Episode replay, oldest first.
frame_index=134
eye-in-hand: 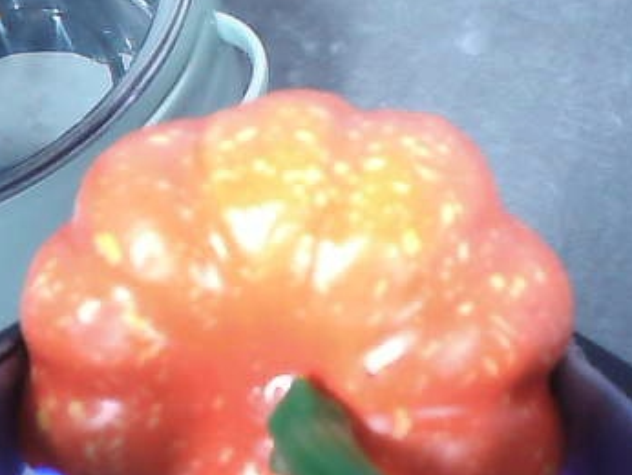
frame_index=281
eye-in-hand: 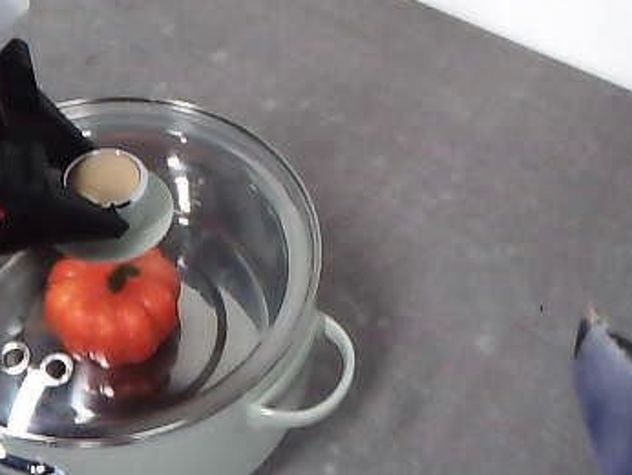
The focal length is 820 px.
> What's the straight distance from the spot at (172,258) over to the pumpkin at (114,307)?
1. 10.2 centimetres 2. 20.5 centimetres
1. 10.2 centimetres
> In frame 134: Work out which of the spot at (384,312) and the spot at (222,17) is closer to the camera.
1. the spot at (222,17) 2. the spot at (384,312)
2. the spot at (384,312)
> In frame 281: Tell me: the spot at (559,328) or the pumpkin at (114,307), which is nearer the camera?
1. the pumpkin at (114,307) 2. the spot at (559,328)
1. the pumpkin at (114,307)
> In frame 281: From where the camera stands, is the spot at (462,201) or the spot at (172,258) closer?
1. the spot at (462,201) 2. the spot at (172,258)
2. the spot at (172,258)
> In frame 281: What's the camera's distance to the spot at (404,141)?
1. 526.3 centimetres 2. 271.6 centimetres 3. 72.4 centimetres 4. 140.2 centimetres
3. 72.4 centimetres
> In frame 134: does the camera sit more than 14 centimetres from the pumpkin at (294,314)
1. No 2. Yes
1. No
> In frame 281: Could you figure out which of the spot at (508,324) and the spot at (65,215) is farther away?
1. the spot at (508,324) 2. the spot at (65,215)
1. the spot at (508,324)
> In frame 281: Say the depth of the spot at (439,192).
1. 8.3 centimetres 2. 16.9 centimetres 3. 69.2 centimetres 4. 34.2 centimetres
3. 69.2 centimetres
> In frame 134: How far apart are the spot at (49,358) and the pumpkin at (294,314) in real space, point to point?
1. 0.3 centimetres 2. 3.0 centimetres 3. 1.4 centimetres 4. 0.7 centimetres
2. 3.0 centimetres
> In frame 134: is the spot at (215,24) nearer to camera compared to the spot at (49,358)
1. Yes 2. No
2. No
